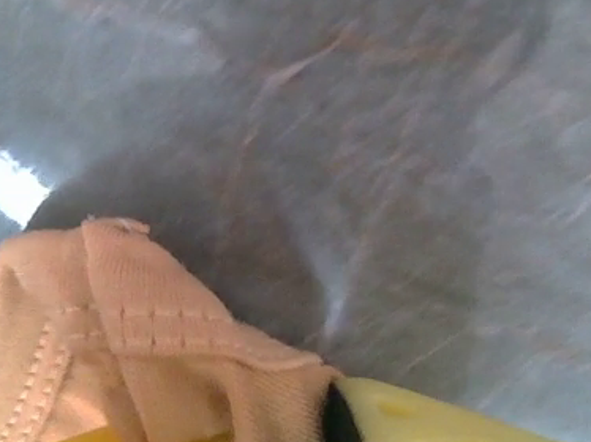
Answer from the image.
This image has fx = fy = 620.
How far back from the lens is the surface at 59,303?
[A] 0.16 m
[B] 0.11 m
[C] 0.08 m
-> C
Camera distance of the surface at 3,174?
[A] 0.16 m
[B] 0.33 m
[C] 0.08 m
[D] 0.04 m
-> C
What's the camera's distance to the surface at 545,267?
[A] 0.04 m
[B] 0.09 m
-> B
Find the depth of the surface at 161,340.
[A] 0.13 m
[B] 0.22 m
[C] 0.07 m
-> C
